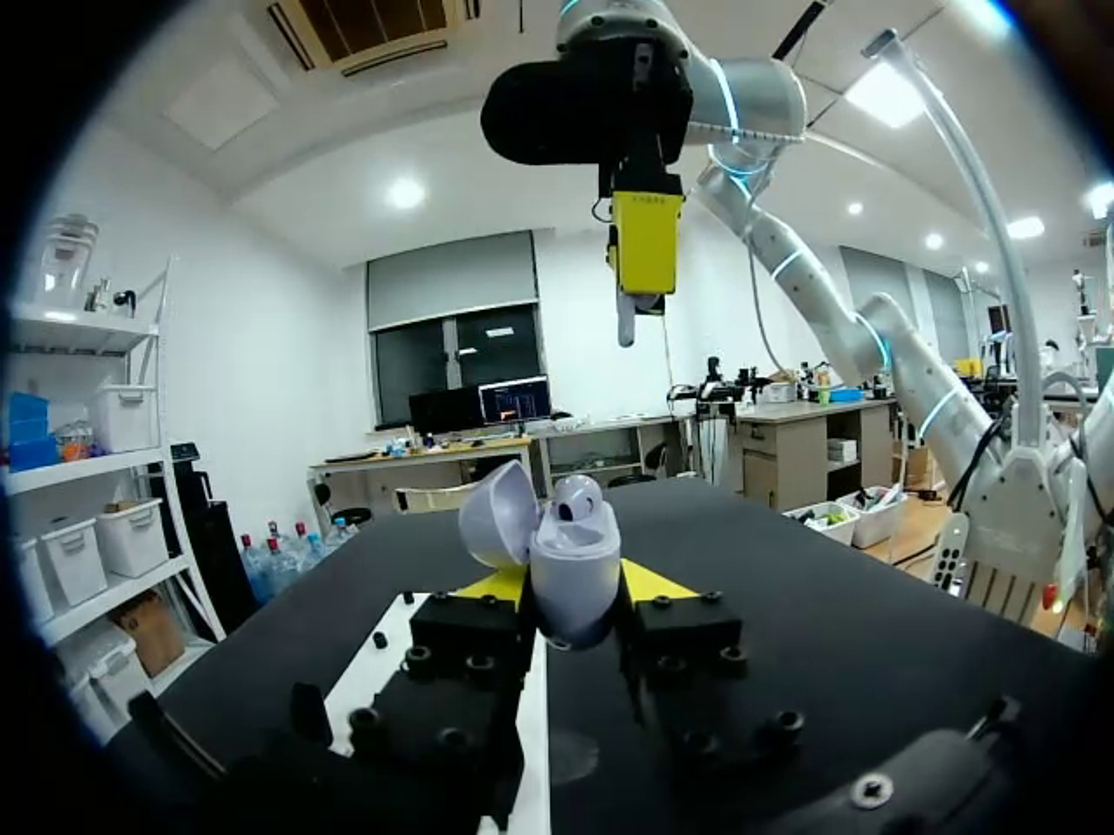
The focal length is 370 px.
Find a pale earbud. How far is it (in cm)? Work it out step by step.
Location: (578, 496)
Opposite edges: (554, 498), (601, 498)
Span in pixels = 601 − 554 = 47 px
Real span ≈ 1.4 cm
Depth = focal length × real span ÷ span in pixels = 370 × 1.4 ÷ 47 = 11.0 cm
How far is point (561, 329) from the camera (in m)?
2.956
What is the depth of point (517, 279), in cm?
294.7
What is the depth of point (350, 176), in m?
1.507
